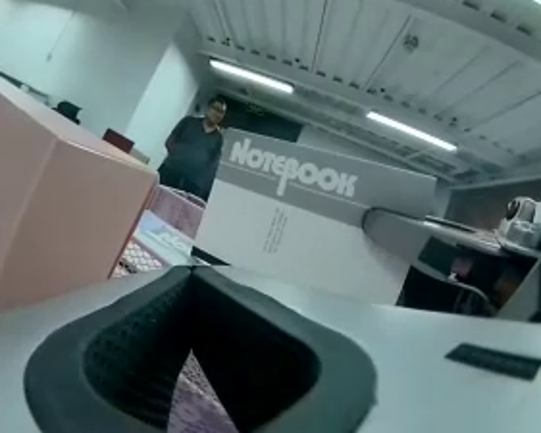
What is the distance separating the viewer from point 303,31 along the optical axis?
9.046ft

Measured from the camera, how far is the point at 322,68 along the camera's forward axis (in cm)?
346.4

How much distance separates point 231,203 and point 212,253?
5.5cm

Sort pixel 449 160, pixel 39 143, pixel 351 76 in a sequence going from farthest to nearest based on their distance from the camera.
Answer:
pixel 449 160, pixel 351 76, pixel 39 143

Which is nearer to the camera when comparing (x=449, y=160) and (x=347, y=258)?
(x=347, y=258)

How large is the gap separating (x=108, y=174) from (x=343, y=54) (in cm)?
350.0

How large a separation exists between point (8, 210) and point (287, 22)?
10.801ft

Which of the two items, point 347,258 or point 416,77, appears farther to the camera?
point 416,77

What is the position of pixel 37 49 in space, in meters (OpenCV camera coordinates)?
(-3.276, -2.241, 2.766)

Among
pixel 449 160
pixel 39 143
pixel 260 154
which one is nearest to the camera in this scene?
pixel 39 143

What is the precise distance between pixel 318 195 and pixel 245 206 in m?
0.071

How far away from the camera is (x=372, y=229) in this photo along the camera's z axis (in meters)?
0.244

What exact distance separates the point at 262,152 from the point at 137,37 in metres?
3.751

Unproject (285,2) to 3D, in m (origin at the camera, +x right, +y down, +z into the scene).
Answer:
(0.255, -1.989, 2.324)

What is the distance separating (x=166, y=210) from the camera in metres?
0.399

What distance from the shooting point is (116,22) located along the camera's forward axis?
2851 mm

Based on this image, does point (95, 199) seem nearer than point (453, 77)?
Yes

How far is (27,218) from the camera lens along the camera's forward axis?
0.251 ft

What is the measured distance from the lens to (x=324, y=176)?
10.24 inches

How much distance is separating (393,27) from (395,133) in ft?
7.503

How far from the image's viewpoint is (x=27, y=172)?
0.239ft

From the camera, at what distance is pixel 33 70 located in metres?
2.799

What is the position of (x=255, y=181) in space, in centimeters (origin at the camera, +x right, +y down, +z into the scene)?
(-1.4, -3.3, 28.5)
